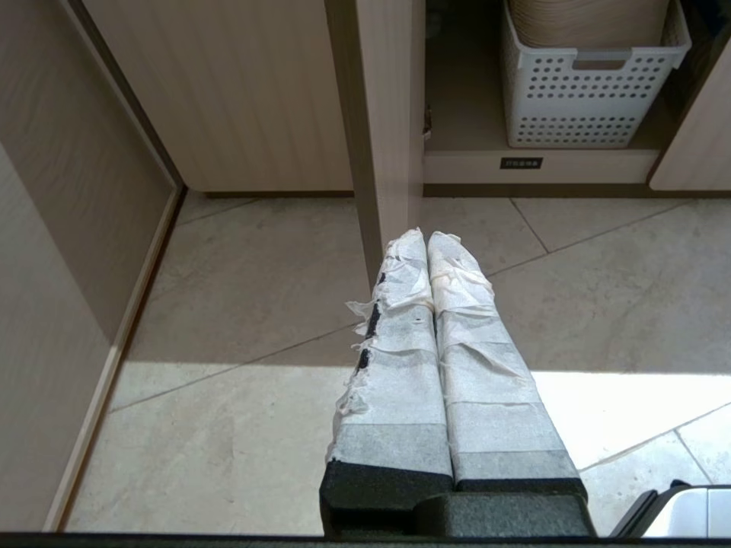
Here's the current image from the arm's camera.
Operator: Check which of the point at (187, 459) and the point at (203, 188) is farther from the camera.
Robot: the point at (203, 188)
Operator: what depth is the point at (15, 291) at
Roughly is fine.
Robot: around 59 cm
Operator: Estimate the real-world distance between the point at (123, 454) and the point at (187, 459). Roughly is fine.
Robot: around 10 cm
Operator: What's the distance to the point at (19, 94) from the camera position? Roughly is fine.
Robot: around 59 cm
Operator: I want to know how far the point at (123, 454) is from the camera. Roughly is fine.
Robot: around 72 cm
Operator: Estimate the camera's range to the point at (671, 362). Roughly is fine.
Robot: around 72 cm
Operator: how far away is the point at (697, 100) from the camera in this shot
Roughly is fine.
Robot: around 69 cm
